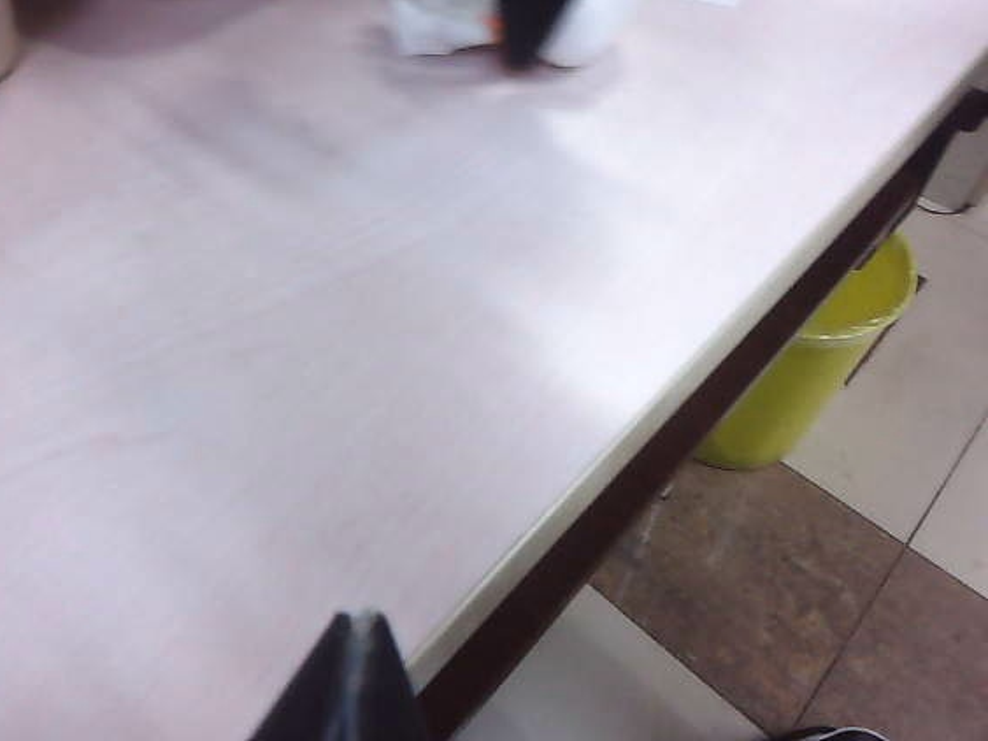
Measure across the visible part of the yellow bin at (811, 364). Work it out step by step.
Real size ≈ 32.2 cm
Edges: (728, 469), (911, 256)
Size in pixels = √((911 − 728)² + (469 − 256)²) = 281 px
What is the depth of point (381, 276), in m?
0.227
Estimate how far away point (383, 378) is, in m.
0.204
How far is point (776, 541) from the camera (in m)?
0.924
